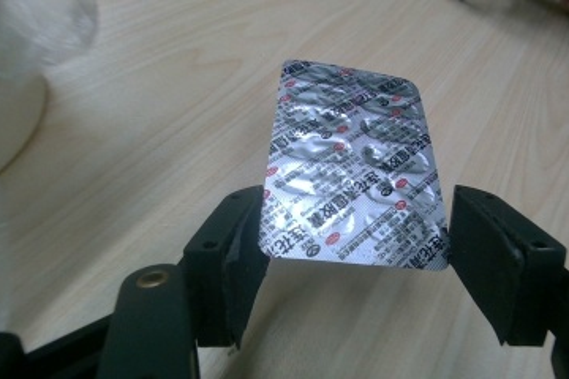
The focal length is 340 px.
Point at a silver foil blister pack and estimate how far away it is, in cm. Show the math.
Position in the image: (354, 207)
Endpoints: (269, 157), (436, 171)
Size in pixels = √((436 − 269)² + (171 − 157)²) = 168 px
Real size ≈ 4.8 cm
Distance from the camera = focal length × real size / size in pixels = 340 × 4.8 / 168 = 9.7 cm
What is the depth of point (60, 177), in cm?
12.7
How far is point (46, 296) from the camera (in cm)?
10.4
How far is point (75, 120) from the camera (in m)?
0.143
